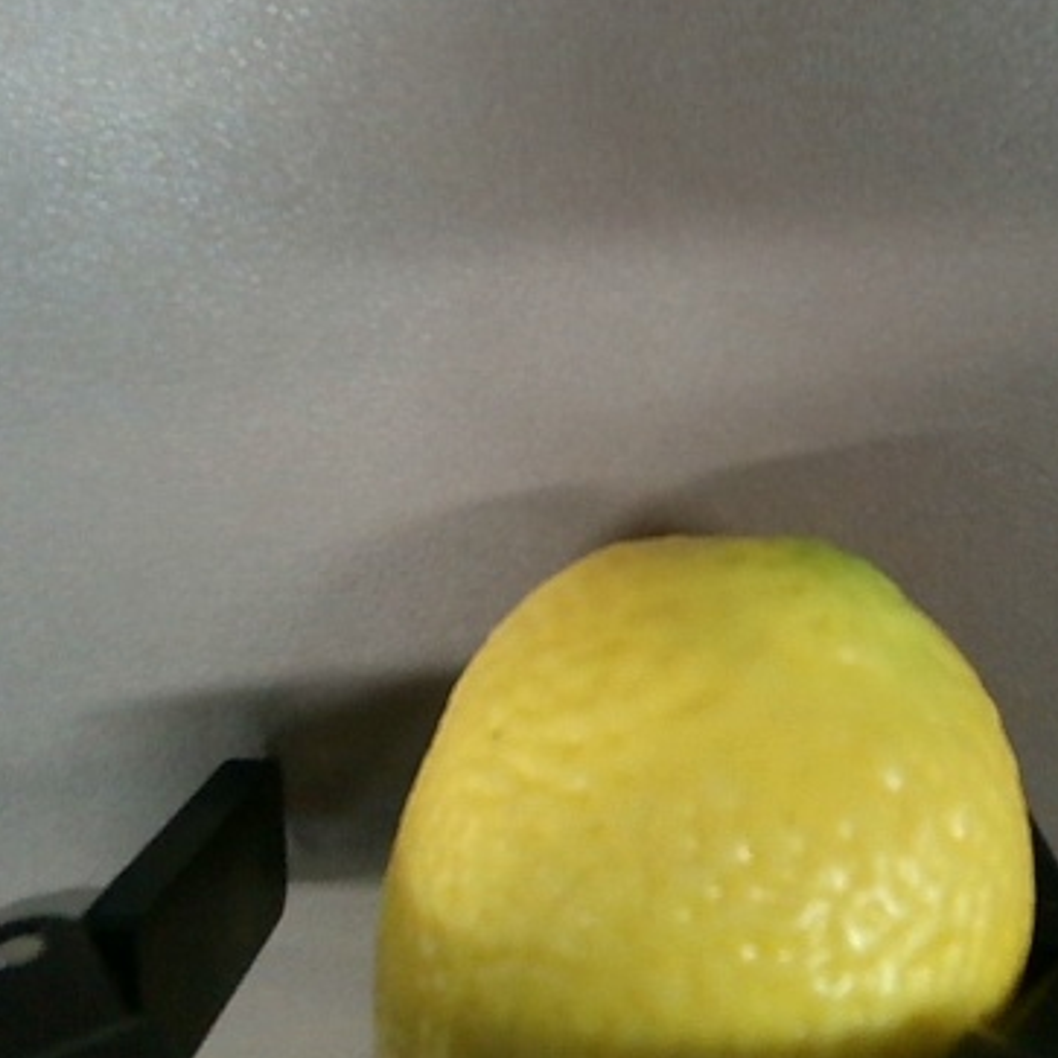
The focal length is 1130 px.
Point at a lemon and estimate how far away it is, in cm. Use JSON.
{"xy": [715, 835], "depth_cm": 8.8}
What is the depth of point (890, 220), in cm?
12.7
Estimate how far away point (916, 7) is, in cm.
12.1
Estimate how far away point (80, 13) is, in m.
0.119
